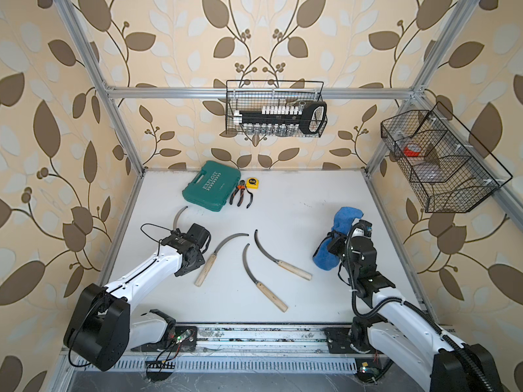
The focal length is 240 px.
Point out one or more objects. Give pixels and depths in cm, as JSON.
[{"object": "red item in basket", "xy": [407, 152], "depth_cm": 82.5}, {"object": "yellow black tape measure", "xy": [252, 183], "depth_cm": 115.5}, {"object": "black red handled pliers", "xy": [241, 187], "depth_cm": 114.4}, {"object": "black socket bit holder", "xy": [309, 117], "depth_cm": 85.0}, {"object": "green plastic tool case", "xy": [214, 187], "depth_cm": 109.3}]
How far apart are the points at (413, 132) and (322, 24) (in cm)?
51.0
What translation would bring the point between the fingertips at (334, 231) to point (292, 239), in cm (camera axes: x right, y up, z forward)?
-13.1, -5.0, 10.1
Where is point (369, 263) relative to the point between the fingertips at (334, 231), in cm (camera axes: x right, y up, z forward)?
0.4, -5.1, -22.3
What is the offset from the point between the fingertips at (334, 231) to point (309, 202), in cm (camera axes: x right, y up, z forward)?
-2.2, 9.5, 24.5
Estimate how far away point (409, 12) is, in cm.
75.1
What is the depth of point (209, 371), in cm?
70.7
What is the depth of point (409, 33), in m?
0.79
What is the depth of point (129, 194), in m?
1.19
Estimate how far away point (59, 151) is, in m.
0.73
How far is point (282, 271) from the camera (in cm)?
89.2
